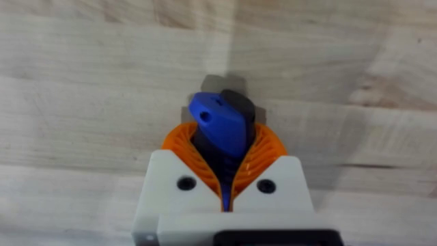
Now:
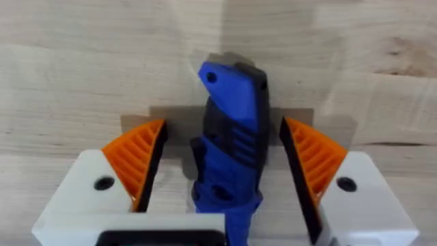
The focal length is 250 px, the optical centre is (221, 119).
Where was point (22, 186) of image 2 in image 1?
[25, 190]
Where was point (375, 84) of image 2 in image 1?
[346, 114]
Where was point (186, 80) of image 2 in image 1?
[162, 108]
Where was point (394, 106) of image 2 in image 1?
[366, 133]
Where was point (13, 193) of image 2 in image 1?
[18, 195]
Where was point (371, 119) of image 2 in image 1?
[343, 144]
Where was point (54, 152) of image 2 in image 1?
[49, 164]
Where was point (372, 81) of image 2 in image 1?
[344, 112]
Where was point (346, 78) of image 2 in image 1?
[317, 109]
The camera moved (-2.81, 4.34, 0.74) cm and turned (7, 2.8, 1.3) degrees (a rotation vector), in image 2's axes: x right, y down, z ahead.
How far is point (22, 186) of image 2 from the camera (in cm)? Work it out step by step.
In image 1: (25, 190)
Lens distortion: small
With the camera's turn undone = (25, 190) rotated by (-7, -2.8, -1.3) degrees = (-3, 233)
Shift in y = 233 - 186 = 47 px
Pixels from centre = 233 - 119 = 114 px
Depth = (focal length × move down - pixels from centre × move ahead) / shift = (250 × 4.34 - 114 × 0.74) / 47 = (1085 - 84.36) / 47 = 1000.64 / 47 = 21.3 cm
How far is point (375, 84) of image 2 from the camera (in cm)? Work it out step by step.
In image 1: (346, 114)
Lens distortion: small
With the camera's turn undone = (346, 114) rotated by (-7, -2.8, -1.3) degrees = (332, 142)
Shift in y = 142 - 84 = 58 px
Pixels from centre = 142 - 119 = 23 px
Depth = (focal length × move down - pixels from centre × move ahead) / shift = (250 × 4.34 - 23 × 0.74) / 58 = (1085 - 17.02) / 58 = 1067.98 / 58 = 18.4 cm
